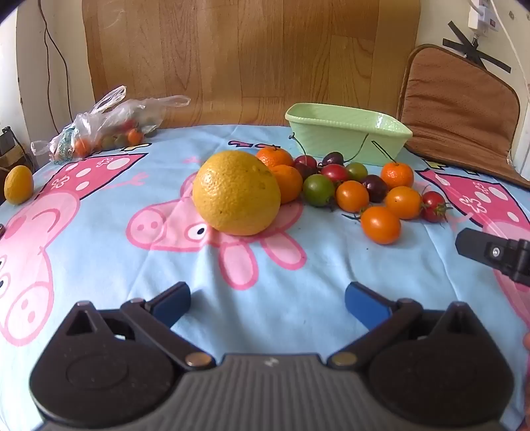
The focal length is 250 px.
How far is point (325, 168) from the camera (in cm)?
23.6
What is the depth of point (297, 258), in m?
0.173
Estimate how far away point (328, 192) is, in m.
0.212
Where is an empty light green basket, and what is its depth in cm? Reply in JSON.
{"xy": [348, 136], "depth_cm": 28.4}
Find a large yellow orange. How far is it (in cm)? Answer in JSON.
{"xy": [237, 192], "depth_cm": 15.8}
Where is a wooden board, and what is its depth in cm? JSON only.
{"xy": [252, 56], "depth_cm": 40.4}
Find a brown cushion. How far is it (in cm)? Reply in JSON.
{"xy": [460, 109], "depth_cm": 38.2}
